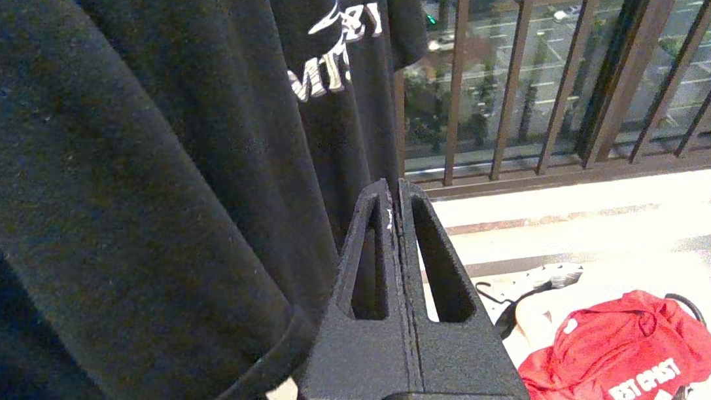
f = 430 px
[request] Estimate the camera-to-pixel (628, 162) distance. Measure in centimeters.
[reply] 114.1
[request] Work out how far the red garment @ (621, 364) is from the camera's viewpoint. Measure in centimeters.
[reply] 73.2
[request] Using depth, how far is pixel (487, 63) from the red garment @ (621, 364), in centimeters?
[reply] 64.7
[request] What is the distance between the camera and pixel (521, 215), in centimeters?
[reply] 111.2
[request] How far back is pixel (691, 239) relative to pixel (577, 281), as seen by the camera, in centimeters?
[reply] 36.1
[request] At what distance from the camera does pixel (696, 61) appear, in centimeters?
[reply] 99.7
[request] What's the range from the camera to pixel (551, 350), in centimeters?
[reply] 77.8
